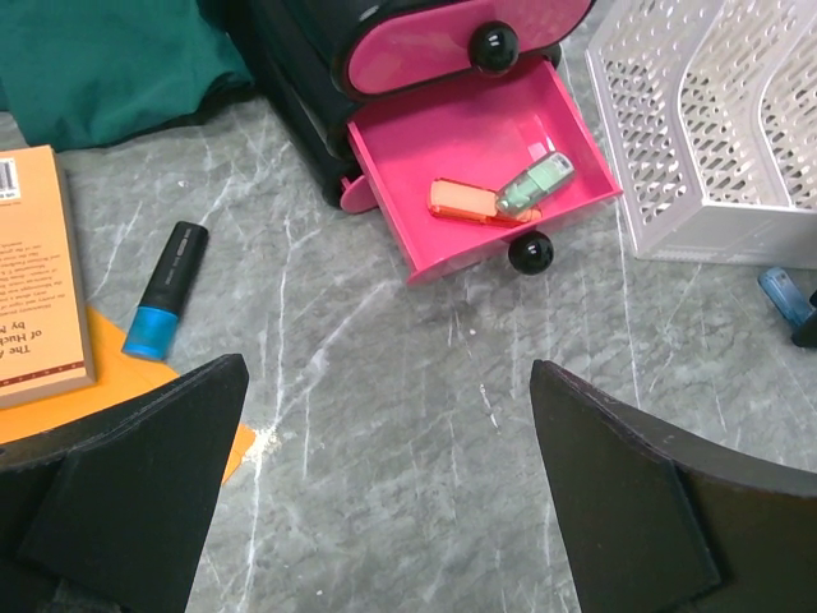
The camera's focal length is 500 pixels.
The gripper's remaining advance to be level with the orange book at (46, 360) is 8.6 cm.
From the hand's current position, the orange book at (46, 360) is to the left.
